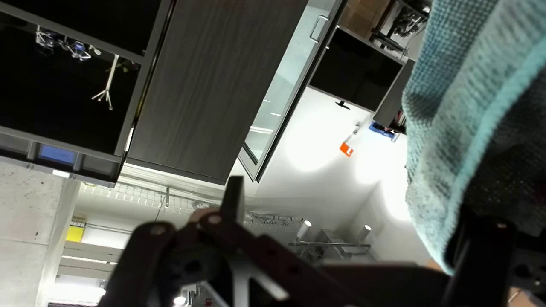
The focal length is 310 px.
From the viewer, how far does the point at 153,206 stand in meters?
4.382

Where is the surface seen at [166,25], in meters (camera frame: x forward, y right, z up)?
(0.959, -0.327, 0.393)

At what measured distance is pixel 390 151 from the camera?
5130mm

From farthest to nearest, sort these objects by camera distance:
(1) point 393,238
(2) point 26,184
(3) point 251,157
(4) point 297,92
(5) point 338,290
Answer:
(1) point 393,238
(3) point 251,157
(4) point 297,92
(2) point 26,184
(5) point 338,290

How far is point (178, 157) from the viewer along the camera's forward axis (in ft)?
3.836

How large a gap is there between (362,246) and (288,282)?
5519 mm

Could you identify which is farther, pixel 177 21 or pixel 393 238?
pixel 393 238

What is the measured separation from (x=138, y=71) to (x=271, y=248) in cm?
104.9

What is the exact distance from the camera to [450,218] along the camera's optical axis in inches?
4.69

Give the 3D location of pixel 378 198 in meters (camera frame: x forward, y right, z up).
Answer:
(5.267, 1.770, -0.752)

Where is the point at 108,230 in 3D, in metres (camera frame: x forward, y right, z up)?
(4.215, -2.225, -1.039)

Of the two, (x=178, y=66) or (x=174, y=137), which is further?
(x=174, y=137)

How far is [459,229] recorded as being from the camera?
0.400 ft

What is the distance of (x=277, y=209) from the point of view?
488.0 cm

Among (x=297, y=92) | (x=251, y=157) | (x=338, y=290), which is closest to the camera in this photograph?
(x=338, y=290)

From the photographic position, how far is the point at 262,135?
4332mm

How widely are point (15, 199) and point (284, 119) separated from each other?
112.57 inches

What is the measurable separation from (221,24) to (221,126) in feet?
1.154

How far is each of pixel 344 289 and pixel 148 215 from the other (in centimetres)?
475.4

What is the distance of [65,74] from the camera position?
101.7 centimetres

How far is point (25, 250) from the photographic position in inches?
62.80

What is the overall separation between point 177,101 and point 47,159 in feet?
1.616

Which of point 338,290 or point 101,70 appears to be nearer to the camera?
point 338,290
